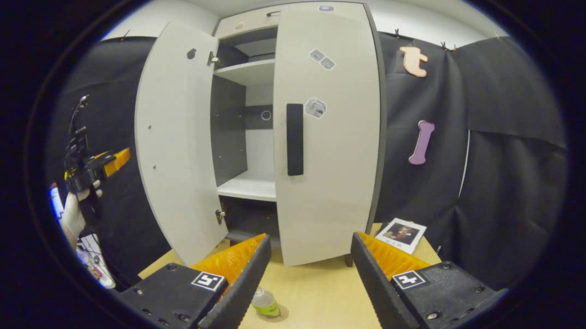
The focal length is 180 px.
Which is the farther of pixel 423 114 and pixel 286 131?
pixel 423 114

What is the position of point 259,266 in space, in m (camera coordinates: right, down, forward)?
(-0.026, 0.085, 0.107)

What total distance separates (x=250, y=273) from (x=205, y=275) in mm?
32

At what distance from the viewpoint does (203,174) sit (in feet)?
1.518

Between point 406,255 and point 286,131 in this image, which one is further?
point 286,131

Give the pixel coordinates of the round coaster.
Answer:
(283,312)

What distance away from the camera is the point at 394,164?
0.879 metres

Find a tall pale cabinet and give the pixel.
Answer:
[245, 23]

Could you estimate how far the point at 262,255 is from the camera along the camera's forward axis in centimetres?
11.7

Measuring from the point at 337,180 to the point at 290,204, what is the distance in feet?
0.423

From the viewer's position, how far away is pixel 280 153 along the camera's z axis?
366 mm

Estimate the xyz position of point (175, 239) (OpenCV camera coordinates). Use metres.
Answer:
(-0.300, 0.208, 0.324)

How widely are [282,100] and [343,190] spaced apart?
0.902ft

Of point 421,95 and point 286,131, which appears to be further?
point 421,95

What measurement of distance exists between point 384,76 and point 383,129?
16.0cm

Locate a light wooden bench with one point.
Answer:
(317,300)

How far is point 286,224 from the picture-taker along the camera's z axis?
41.6 centimetres

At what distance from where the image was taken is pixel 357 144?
15.09 inches

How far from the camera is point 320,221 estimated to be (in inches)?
16.77

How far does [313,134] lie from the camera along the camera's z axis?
370 mm
